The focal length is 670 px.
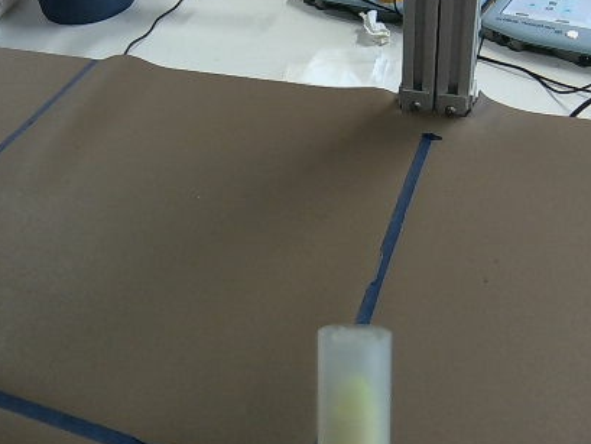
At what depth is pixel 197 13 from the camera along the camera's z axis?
1.052 meters

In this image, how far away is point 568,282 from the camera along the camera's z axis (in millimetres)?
472

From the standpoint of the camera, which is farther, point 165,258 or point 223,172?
point 223,172

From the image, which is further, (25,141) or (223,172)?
(25,141)

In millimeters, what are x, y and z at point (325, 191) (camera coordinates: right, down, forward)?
(26, -26, 564)

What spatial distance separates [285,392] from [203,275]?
0.121 m

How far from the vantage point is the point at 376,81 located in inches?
33.69

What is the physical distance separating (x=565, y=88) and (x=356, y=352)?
0.760 m

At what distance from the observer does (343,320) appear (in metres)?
0.467

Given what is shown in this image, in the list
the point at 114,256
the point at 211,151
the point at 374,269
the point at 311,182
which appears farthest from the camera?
the point at 211,151

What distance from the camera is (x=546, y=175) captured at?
0.553 m

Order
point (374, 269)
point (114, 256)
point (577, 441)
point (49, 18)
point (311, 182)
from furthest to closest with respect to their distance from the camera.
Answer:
point (49, 18)
point (311, 182)
point (114, 256)
point (374, 269)
point (577, 441)

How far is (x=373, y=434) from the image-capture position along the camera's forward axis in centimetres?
14.5

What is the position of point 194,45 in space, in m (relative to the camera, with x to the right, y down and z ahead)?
(-0.151, -0.262, 0.977)

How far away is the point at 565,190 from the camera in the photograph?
538 mm

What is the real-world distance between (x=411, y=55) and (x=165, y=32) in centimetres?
54.5

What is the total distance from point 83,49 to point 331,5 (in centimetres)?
38.5

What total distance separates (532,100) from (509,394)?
0.486 meters

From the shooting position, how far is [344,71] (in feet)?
2.896

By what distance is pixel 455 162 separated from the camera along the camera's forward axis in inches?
22.65

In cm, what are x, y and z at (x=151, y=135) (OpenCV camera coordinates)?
(-14.1, -8.5, 64.7)

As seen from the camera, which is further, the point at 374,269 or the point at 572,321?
the point at 374,269

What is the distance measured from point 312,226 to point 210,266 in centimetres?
8.7
